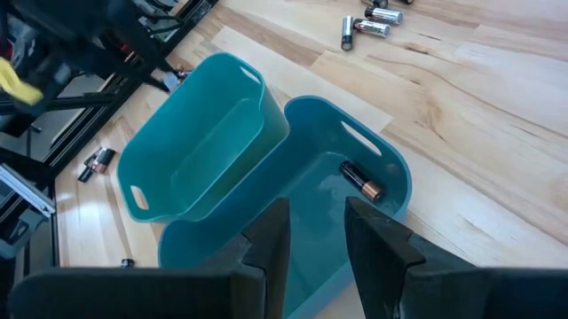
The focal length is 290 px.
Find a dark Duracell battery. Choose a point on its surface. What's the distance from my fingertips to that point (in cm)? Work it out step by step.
Where the fingertips would meet: at (314, 211), depth ≈ 10.9 cm
Dark Duracell battery: at (364, 184), depth ≈ 26.3 cm
Ahead = object depth − fingertip depth = 26.3 − 10.9 = 15.4 cm
Right of the fingertips ≈ 6.1 cm
Down from the fingertips ≈ 0.2 cm
Distance = √(ahead² + right² + down²) = √(15.4² + 6.1² + 0.2²) = 16.6 cm
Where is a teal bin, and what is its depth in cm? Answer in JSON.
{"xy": [217, 125], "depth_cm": 42.1}
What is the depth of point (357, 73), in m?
0.34
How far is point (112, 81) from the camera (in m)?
0.67
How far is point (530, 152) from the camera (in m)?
0.22
